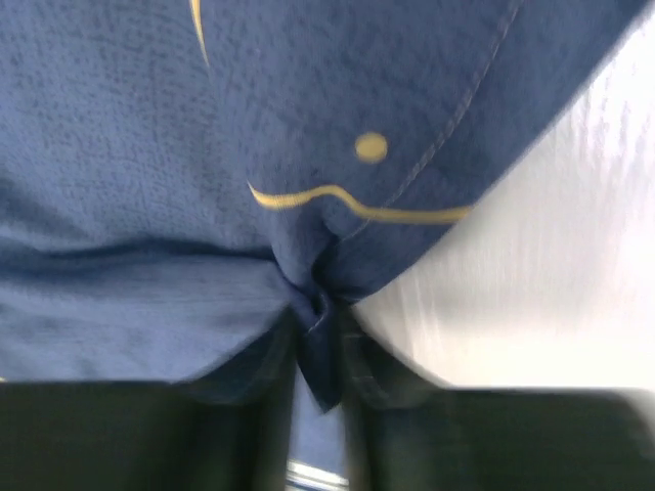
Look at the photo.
**What depth would a depth sensor at the camera report for point column 646, row 228?**
93 millimeters

**Compare the depth of point column 188, row 328 and point column 213, row 148; which is closer to the camera?**
Point column 213, row 148

**need distance point column 188, row 328 to point column 622, row 60**
163 millimeters

